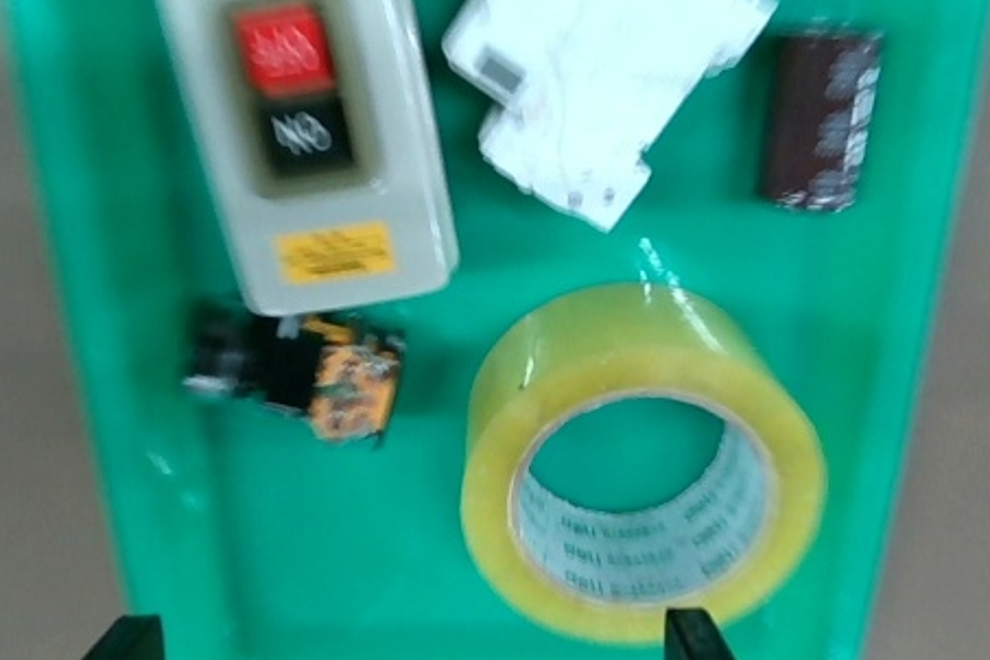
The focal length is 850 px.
Check whether the tape measures more than 6 cm from side to side.
(A) Yes (B) No
-> (A)
